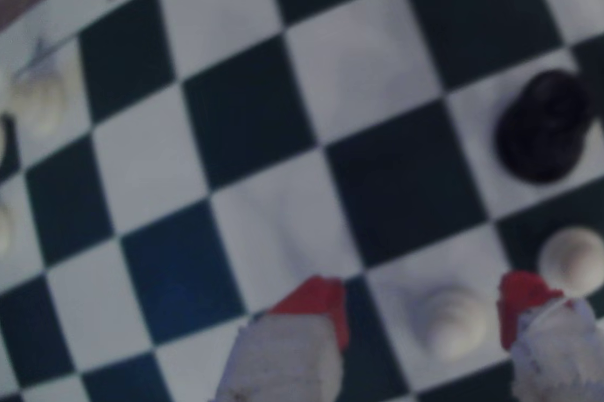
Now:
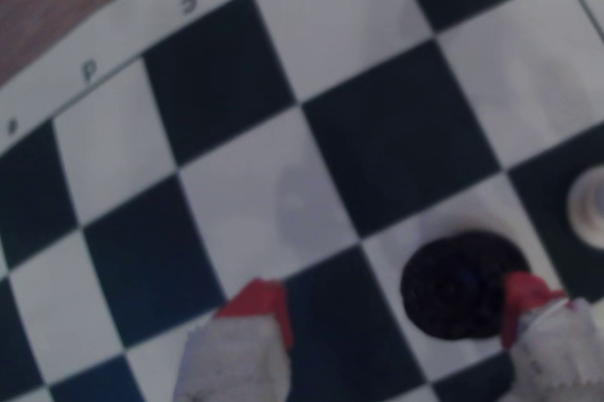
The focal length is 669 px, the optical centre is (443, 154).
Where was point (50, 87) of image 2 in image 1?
out of view
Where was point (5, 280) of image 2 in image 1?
[87, 138]
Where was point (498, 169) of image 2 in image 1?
[564, 44]
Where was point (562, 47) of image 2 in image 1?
out of view
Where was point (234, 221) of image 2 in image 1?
[337, 72]
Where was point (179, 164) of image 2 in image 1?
[289, 24]
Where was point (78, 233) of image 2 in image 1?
[176, 88]
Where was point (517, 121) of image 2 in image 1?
[581, 8]
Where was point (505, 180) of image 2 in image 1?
[570, 53]
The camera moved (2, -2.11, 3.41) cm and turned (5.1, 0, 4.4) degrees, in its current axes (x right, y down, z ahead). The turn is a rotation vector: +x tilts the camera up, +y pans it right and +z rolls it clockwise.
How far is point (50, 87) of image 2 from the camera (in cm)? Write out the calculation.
In image 1: out of view, so can't triangulate
Depth ≈ 17.0 cm
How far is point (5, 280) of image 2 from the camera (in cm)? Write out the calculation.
In image 1: (87, 138)
Lens distortion: too large to triangulate
Depth ≈ 16.0 cm
